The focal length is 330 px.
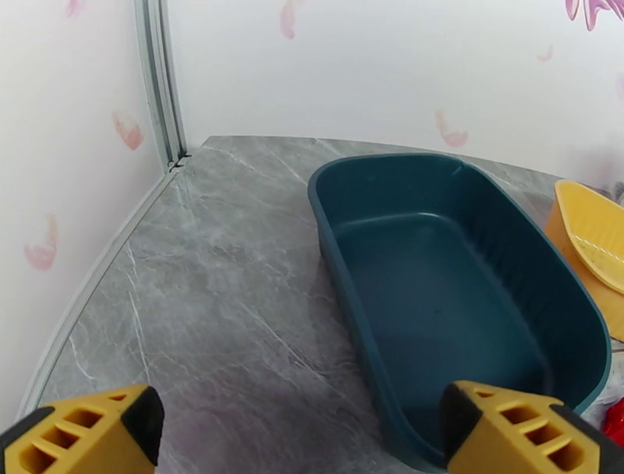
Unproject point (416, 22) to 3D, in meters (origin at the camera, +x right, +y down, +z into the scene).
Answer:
(0.140, -0.273, 0.313)

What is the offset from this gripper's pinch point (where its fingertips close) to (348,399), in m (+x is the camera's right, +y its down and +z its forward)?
(0.025, 0.045, 0.090)

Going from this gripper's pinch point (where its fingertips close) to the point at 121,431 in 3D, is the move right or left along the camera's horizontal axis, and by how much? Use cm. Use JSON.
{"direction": "left", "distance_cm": 5.0}

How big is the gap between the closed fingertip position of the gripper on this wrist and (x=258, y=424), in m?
0.101

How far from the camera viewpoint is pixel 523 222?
0.207 m

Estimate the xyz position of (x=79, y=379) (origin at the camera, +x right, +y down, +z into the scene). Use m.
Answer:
(-0.163, 0.098, 0.179)

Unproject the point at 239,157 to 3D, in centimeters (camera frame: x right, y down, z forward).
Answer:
(-8.1, -11.2, 40.4)

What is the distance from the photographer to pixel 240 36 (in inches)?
14.03

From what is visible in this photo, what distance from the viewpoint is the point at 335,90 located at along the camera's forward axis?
1.296 feet

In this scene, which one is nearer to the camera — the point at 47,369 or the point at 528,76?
the point at 47,369

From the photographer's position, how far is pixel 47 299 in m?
0.250

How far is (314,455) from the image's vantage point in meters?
0.155

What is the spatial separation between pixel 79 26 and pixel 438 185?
41.2cm

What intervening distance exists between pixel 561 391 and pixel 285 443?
0.187 metres

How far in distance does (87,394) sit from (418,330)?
0.238 metres

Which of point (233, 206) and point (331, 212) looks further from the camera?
point (233, 206)

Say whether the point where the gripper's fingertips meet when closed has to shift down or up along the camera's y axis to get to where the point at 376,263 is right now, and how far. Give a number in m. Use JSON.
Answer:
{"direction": "up", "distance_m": 0.033}

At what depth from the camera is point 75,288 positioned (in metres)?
0.294

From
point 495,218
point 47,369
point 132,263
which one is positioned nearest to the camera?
point 47,369

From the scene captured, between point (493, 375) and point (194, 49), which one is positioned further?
point (194, 49)

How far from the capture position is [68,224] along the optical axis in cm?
27.9

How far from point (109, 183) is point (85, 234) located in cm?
7.2

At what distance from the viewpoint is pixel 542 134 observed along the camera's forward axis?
36.4 centimetres

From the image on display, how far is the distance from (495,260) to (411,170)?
0.109 m

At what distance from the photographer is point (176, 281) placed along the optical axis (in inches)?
9.87

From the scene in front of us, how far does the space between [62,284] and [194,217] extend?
16.8cm

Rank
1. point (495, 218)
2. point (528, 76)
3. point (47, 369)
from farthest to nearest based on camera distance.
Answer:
point (528, 76)
point (495, 218)
point (47, 369)
